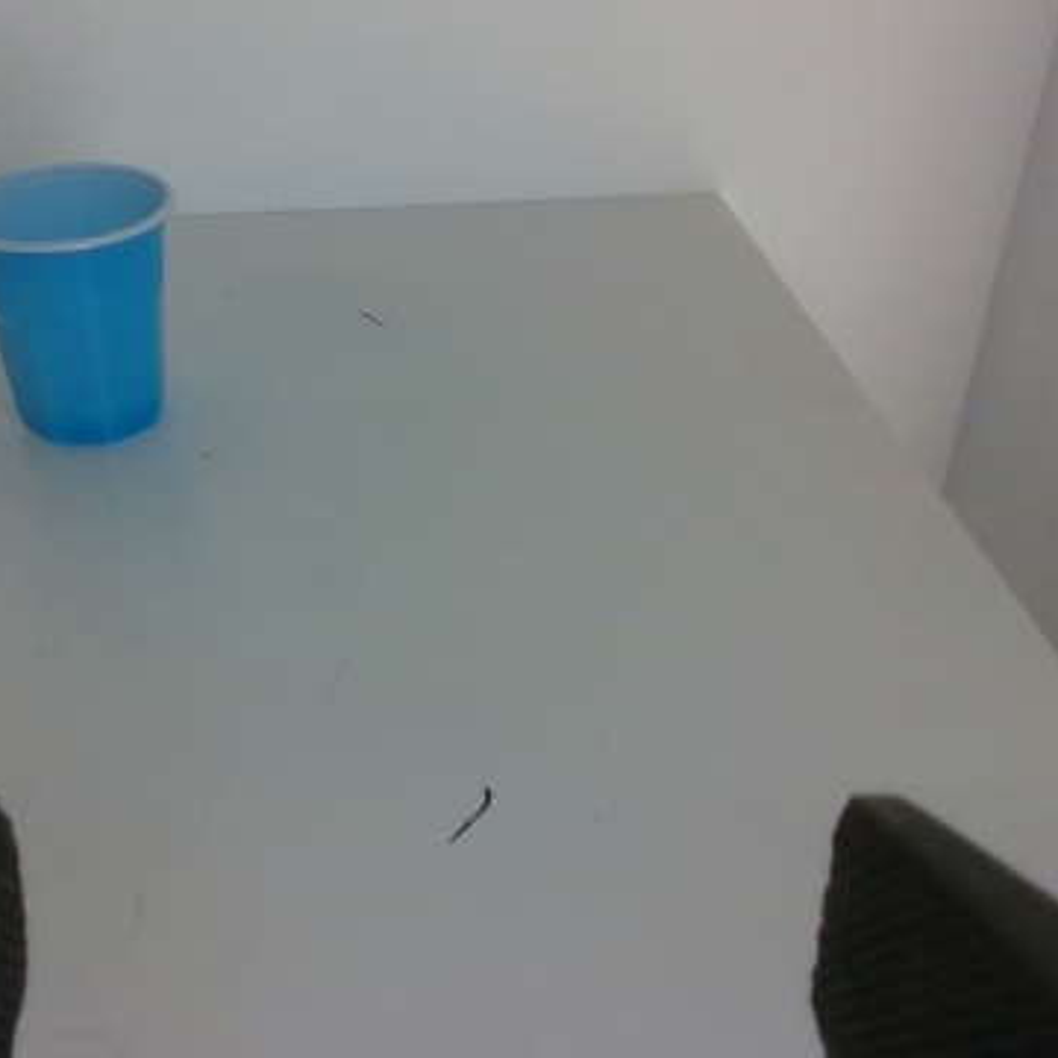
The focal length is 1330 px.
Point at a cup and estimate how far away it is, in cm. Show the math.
Pixel: (74, 321)
Endpoints: (60, 166), (60, 442)
Size in pixels = 442 - 166 = 276 px
Actual size ≈ 9.4 cm
Depth = focal length · actual size / size in pixels = 1330 · 9.4 / 276 = 45.3 cm
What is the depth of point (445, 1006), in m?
0.266
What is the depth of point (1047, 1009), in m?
0.084
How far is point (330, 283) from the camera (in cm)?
55.8
